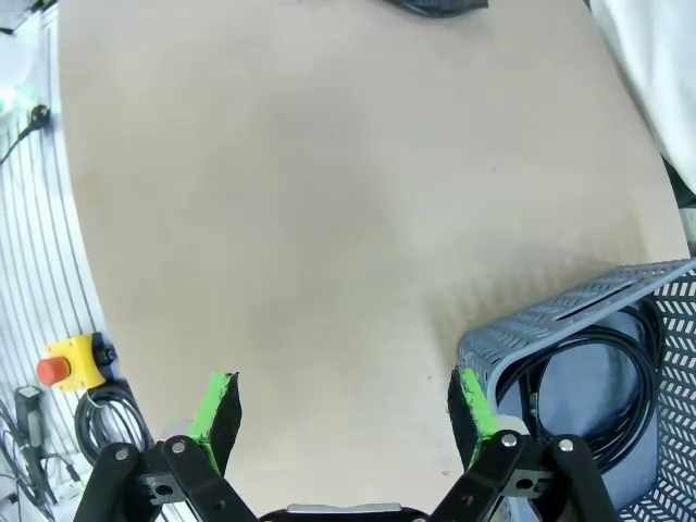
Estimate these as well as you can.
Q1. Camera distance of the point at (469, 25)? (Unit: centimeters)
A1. 32cm

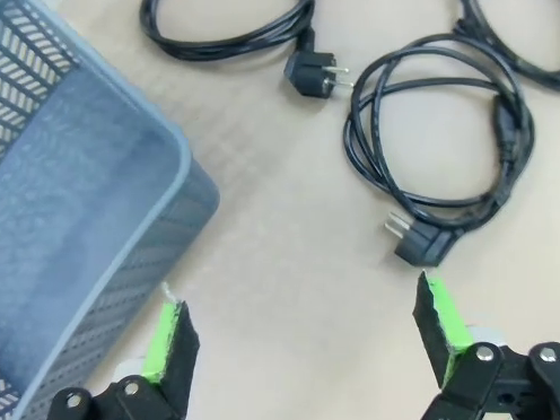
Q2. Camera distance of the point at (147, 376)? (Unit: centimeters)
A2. 10cm

